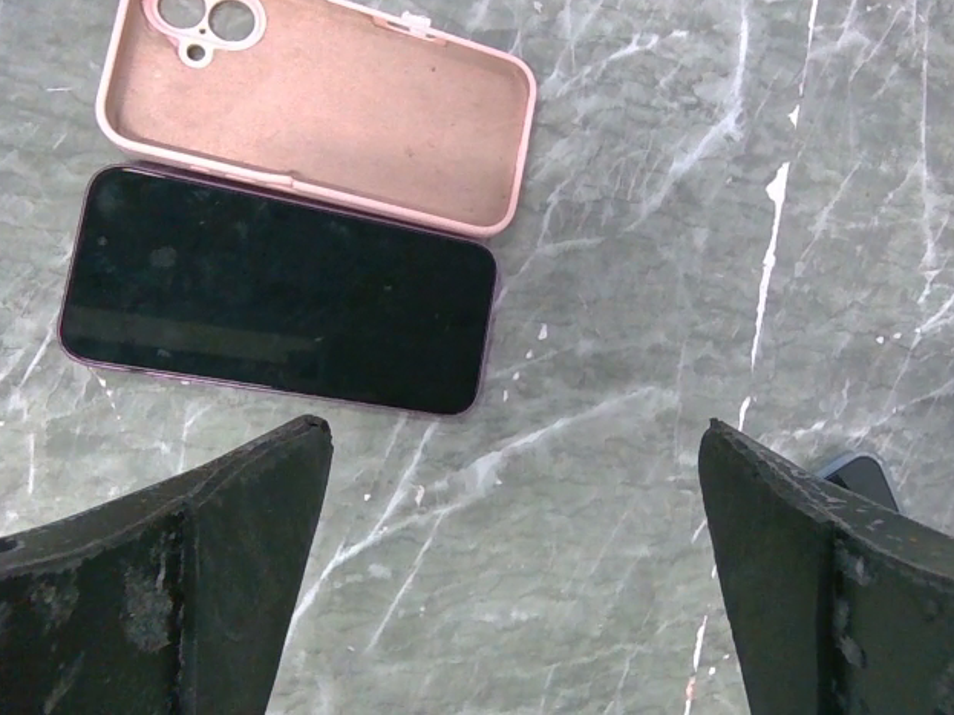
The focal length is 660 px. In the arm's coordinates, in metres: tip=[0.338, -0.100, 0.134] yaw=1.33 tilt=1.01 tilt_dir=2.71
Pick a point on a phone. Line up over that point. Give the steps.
Phone: pixel (241, 287)
Spot straight below the gripper: (432, 421)
Error right in the picture ≈ -0.073 m
Error up in the picture ≈ 0.048 m
Picture right, in the arm's axes = (cos(yaw), sin(yaw)) = (cos(1.33), sin(1.33)) = (0.238, 0.971)
Picture up, in the arm's axes = (-sin(yaw), cos(yaw)) = (-0.971, 0.238)
Move = error right × picture right + error up × picture up = -0.073 × (0.238, 0.971) + 0.048 × (-0.971, 0.238) = (-0.064, -0.059) m
Goal = tip + move = (0.338, -0.100) + (-0.064, -0.059) = (0.274, -0.159) m
Distance to move = √((-0.064)² + (-0.059)²) = 0.087 m
Lined up before moving (within 0.02 m)? 0.087 ≥ 0.02, so no
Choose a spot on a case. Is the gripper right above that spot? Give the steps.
Case: pixel (352, 109)
Spot straight below the gripper: (432, 421)
Error right in the picture ≈ -0.037 m
Error up in the picture ≈ 0.120 m
Picture right, in the arm's axes = (cos(yaw), sin(yaw)) = (cos(1.33), sin(1.33)) = (0.238, 0.971)
Picture up, in the arm's axes = (-sin(yaw), cos(yaw)) = (-0.971, 0.238)
Move = error right × picture right + error up × picture up = -0.037 × (0.238, 0.971) + 0.120 × (-0.971, 0.238) = (-0.125, -0.007) m
Goal = tip + move = (0.338, -0.100) + (-0.125, -0.007) = (0.213, -0.107) m
Distance to move = √((-0.125)² + (-0.007)²) = 0.125 m
Lined up (within 0.02 m)? 0.125 ≥ 0.02, so no
